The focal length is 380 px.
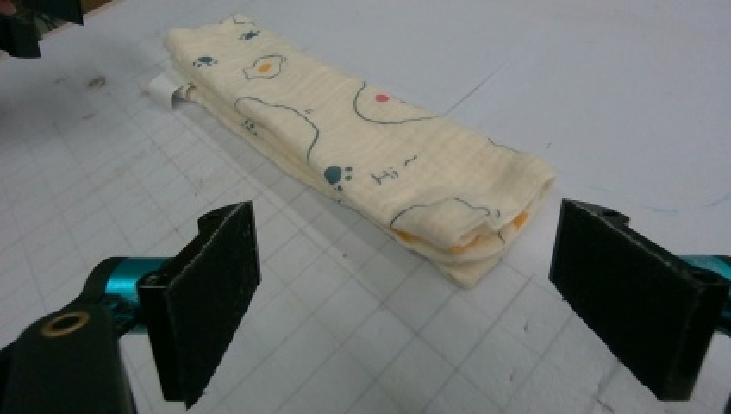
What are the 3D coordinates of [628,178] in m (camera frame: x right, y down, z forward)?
(0.122, -0.013, 0.173)

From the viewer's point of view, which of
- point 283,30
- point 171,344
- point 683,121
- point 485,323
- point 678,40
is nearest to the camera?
point 171,344

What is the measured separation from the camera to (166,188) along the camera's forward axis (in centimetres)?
22.9

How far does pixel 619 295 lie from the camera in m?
0.076

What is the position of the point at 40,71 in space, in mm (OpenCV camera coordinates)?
(-328, -136, 377)

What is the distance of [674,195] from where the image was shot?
0.535 ft

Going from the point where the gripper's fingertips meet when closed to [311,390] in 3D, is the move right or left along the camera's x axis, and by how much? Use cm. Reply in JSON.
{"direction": "left", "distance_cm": 2.9}

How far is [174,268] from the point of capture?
70 millimetres

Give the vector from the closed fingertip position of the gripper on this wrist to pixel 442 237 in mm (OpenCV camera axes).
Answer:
(19, 5, 25)

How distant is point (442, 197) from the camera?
0.150 metres

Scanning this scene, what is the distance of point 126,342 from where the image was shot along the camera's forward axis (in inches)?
6.67

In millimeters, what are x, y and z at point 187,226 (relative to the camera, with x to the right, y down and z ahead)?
(-98, 11, 206)

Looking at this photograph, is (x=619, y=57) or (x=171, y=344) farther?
(x=619, y=57)

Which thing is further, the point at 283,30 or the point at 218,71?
the point at 283,30

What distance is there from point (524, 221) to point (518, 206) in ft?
0.040

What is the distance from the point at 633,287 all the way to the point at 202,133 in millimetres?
255

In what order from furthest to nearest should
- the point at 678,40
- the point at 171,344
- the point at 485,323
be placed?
the point at 678,40 → the point at 485,323 → the point at 171,344

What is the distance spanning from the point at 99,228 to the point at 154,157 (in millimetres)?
58

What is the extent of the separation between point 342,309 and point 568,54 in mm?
211

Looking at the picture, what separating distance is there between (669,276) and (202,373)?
0.289 ft

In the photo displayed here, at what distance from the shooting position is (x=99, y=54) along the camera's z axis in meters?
0.375

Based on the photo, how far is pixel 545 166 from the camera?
0.514 feet

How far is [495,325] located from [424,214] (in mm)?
51

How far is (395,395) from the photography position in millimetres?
135

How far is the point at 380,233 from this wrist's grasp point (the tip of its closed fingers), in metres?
0.067

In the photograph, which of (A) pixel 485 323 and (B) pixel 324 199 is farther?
(B) pixel 324 199

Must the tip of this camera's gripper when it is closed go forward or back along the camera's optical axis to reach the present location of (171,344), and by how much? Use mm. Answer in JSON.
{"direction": "back", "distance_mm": 47}
